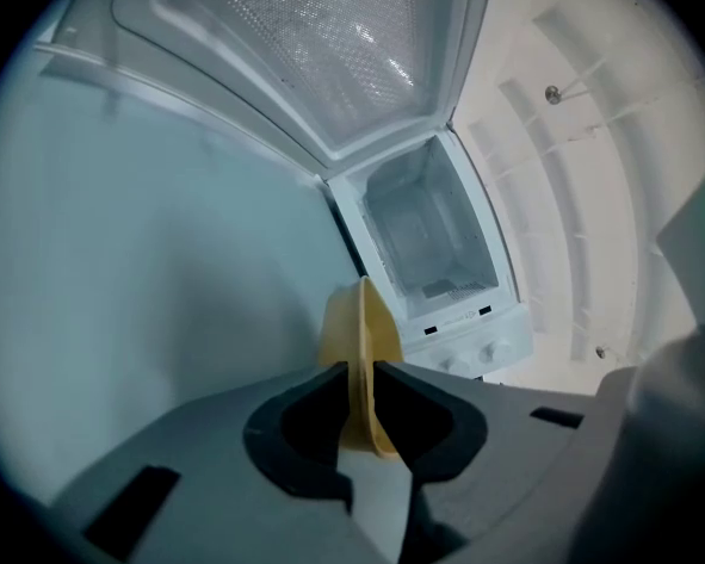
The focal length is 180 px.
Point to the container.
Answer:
(363, 329)

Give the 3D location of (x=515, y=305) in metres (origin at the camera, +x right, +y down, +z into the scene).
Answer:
(0.277, 0.044, 0.242)

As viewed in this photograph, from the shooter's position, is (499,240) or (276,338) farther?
(499,240)

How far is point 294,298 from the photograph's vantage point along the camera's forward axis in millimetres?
150

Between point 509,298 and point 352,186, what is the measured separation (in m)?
0.353

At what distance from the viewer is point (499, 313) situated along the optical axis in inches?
9.98

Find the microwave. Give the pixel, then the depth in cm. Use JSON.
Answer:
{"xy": [434, 229], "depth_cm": 47.5}

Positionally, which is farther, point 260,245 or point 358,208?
point 358,208

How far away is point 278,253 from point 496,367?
374 millimetres

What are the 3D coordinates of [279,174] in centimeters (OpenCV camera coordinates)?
(-8.4, -12.2, 17.9)

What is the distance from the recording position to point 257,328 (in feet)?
0.346

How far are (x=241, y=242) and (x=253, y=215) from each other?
0.031 m

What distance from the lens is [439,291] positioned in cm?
37.9

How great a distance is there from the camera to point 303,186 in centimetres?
23.6

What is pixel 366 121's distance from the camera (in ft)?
0.597

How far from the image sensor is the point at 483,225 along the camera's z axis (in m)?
0.241

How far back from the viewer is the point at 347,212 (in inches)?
11.59

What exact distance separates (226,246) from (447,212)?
0.477 metres

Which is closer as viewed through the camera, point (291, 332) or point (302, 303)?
point (291, 332)
